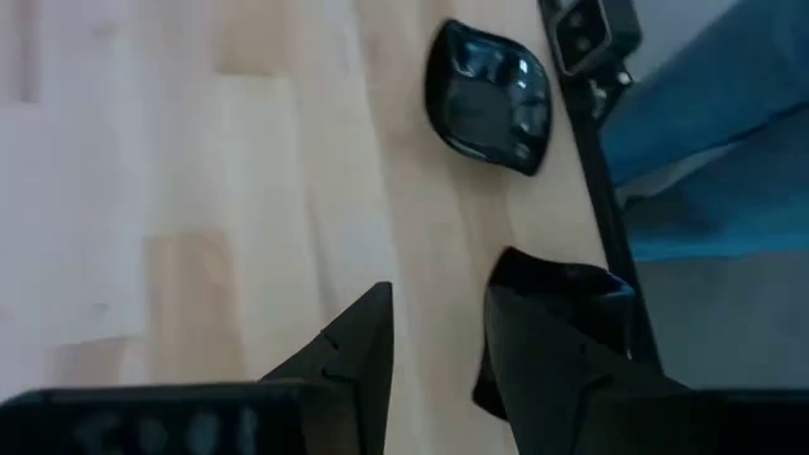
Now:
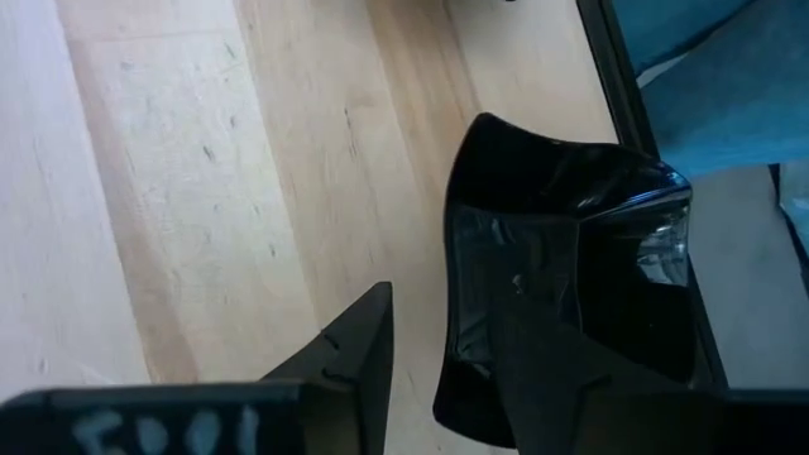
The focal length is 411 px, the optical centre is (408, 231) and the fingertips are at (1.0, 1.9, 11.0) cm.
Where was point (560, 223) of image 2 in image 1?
[559, 300]
